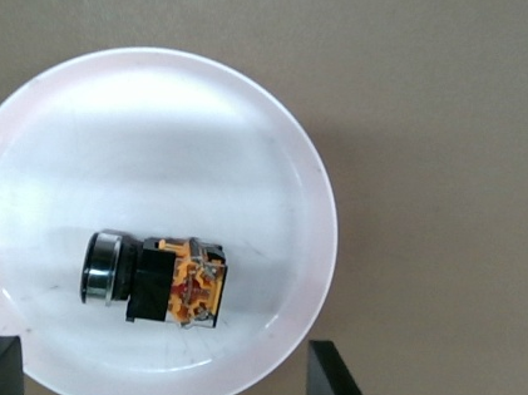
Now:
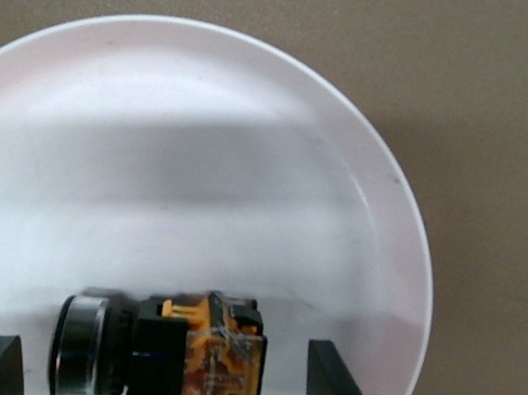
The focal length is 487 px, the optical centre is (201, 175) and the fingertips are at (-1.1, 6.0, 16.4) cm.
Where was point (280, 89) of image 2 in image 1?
[249, 104]
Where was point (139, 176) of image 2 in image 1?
[148, 154]
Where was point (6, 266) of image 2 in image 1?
[49, 210]
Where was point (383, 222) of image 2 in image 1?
[310, 198]
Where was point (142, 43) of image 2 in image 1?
[160, 65]
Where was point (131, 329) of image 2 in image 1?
[137, 256]
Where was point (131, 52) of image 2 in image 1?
[151, 69]
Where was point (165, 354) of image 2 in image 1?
[159, 273]
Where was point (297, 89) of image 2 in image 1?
[260, 105]
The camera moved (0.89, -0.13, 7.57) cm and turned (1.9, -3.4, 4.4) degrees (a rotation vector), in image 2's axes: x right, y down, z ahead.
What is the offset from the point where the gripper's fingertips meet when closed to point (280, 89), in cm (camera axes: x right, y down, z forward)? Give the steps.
Same point in image 1: (249, 104)
Lens distortion: small
Corrected for the turn = (249, 104) rotated by (-1.9, 3.4, -4.4) degrees = (273, 115)
Shift in y = 115 - 89 = 26 px
Pixels from centre = 115 - 175 = -60 px
Depth = (focal length * move down - pixels from centre * move ahead) / shift = (487 * (-0.13) - (-60) * 7.57) / 26 = (-63.31 - (-454.2)) / 26 = 390.89 / 26 = 15.0 cm
Right of the camera = (x - centre x) * depth / focal length = (280 - 201) * 15.0 / 487 = 2.4 cm
Down from the camera = (y - centre y) * depth / focal length = (89 - 175) * 15.0 / 487 = -2.6 cm
From the fingertips = (right, down, depth) - fingertips = (2.4, -2.6, 15.0) - (-1.1, 6.0, 16.4) = (3.5, -8.6, -1.4) cm
Would the fingertips close on that exact spot? no
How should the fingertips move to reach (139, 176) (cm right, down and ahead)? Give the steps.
Same point in image 1: (148, 154)
Lens distortion: small
Corrected for the turn = (148, 154) rotated by (-1.9, 3.4, -4.4) degrees = (176, 173)
Shift in x = 176 - 139 = 37 px
Pixels from centre = 176 - 201 = -25 px
Depth = (focal length * move right - pixels from centre * move ahead) / shift = (487 * 0.89 - (-25) * 7.57) / 37 = (433.43 - (-189.25)) / 37 = 622.68 / 37 = 16.8 cm
Right of the camera = (x - centre x) * depth / focal length = (139 - 201) * 16.8 / 487 = -2.1 cm
Down from the camera = (y - centre y) * depth / focal length = (176 - 175) * 16.8 / 487 = 0.0 cm
From the fingertips = (right, down, depth) - fingertips = (-2.1, 0.0, 16.8) - (-1.1, 6.0, 16.4) = (-1.0, -6.0, 0.4) cm
Would the fingertips close on that exact spot? no
